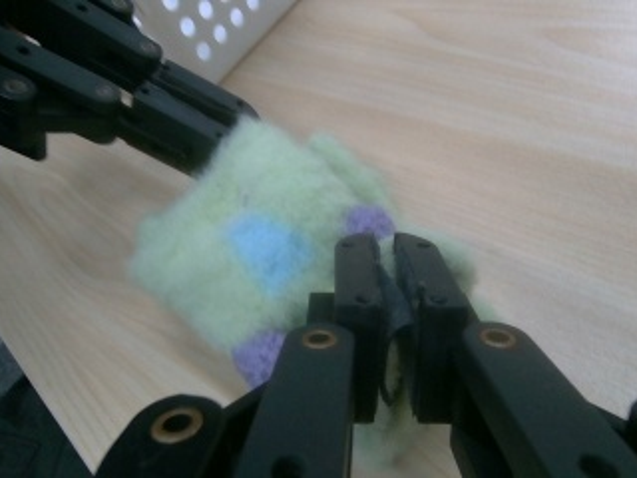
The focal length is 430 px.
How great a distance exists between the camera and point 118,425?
171 mm

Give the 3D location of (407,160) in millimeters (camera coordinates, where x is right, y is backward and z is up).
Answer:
(38, -182, 33)

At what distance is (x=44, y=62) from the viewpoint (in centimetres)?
13.5

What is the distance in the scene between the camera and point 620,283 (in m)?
0.126

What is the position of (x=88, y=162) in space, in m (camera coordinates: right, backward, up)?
(-0.145, -0.281, 0.049)

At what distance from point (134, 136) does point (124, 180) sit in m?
0.116

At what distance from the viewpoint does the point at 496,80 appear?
7.31 inches

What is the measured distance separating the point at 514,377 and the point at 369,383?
25 mm

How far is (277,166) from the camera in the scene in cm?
12.4

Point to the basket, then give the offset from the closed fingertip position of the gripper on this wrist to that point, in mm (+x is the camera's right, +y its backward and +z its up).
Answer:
[210,30], offset (-75, -133, 123)

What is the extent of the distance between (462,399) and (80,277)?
21.4 centimetres

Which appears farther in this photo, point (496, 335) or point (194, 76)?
point (194, 76)

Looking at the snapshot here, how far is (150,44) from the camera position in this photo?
0.158m

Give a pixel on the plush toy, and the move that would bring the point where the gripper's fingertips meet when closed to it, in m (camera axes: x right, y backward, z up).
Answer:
[247, 247], offset (-0.031, 0.011, 0.004)

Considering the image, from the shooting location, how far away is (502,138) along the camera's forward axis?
0.169 meters

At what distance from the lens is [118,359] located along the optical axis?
188mm

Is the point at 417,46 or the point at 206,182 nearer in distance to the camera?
the point at 206,182

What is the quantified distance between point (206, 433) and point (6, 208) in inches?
12.08

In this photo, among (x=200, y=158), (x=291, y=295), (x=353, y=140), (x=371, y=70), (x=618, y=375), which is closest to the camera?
(x=291, y=295)
